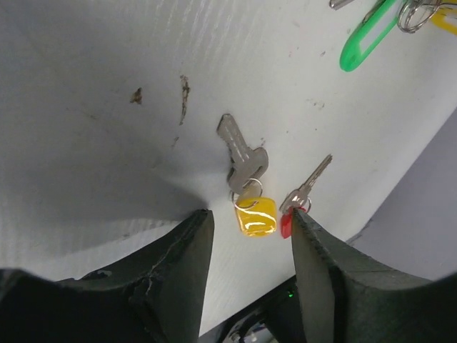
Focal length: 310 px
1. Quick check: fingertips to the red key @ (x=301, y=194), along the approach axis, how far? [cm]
About 5.2 cm.
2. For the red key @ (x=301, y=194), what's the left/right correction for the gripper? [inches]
Right 1.4 in.
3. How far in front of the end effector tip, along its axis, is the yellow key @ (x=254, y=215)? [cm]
About 0.9 cm.
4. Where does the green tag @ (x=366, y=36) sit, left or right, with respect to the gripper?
Right.
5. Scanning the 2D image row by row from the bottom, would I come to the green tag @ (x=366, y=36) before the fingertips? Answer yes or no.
No.
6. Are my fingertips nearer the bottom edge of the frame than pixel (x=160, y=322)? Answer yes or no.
No.
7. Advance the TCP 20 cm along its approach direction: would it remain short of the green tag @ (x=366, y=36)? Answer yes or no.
No.
